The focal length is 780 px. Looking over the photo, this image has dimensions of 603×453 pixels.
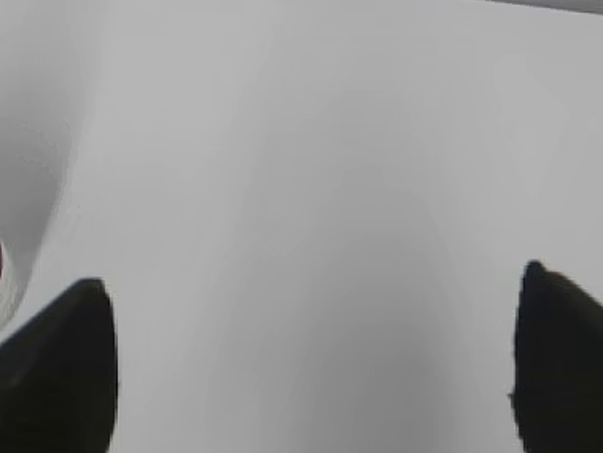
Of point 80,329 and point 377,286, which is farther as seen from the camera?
point 377,286

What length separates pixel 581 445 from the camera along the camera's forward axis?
10.0 cm

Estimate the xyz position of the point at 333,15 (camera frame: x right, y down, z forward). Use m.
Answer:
(0.020, -0.130, 0.472)

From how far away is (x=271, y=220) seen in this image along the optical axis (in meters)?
0.41

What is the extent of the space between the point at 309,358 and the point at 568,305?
0.909 feet

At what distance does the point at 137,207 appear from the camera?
15.88 inches

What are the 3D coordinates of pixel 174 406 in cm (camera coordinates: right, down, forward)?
(-5.7, 8.0, 36.2)

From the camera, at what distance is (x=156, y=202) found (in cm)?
40.6

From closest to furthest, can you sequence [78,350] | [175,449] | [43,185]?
[78,350]
[175,449]
[43,185]

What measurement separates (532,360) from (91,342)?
0.209ft

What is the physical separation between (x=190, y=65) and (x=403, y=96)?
0.12m

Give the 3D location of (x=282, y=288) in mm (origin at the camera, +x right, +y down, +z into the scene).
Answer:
(-9, 30, 390)

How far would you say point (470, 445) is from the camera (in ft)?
1.19

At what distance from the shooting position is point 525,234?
41.3 centimetres

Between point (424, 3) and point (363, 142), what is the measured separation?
114mm

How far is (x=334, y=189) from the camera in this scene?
417 millimetres

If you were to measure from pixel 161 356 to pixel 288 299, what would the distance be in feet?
0.21

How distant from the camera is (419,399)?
1.216 ft

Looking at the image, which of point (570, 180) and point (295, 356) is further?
point (570, 180)

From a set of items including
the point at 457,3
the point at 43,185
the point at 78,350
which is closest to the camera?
the point at 78,350

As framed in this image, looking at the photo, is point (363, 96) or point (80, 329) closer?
point (80, 329)

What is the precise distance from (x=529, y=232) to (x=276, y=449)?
17.2 cm

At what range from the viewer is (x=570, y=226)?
41.8 cm
